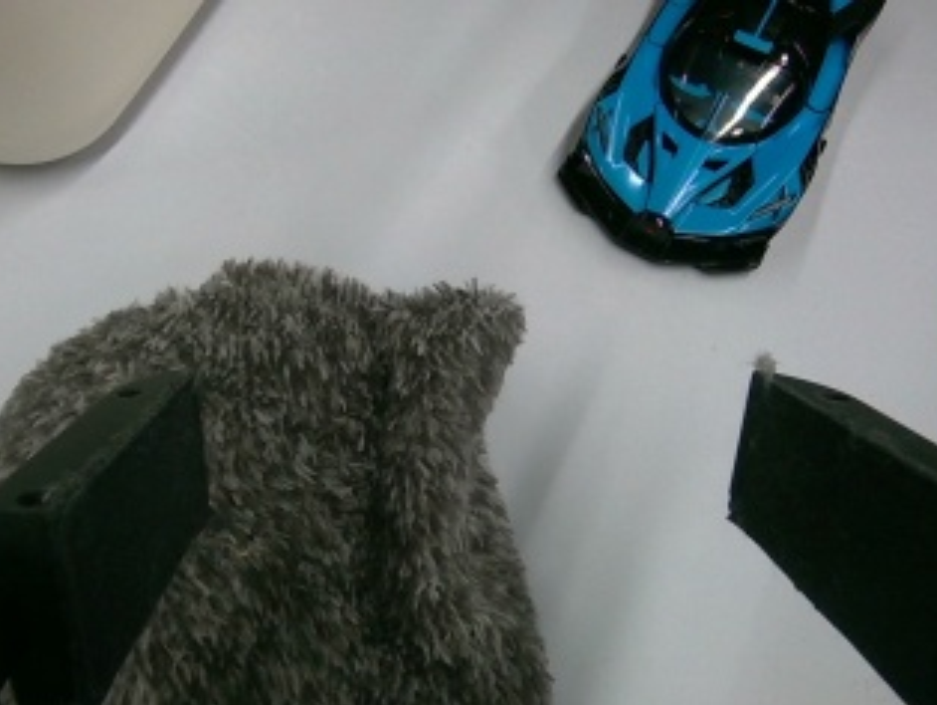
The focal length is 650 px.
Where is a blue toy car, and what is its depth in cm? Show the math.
Location: (690, 162)
Endpoints: (621, 61), (818, 155)
Apparent span = √((818 - 621)² + (155 - 61)²) = 218 px
Real span ≈ 6.6 cm
Depth = focal length × real span / apparent span = 650 × 6.6 / 218 = 19.7 cm
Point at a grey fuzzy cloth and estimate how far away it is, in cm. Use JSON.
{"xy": [344, 607], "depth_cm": 13.0}
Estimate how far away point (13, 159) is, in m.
0.21
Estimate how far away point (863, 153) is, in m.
0.22
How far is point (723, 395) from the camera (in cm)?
18.3
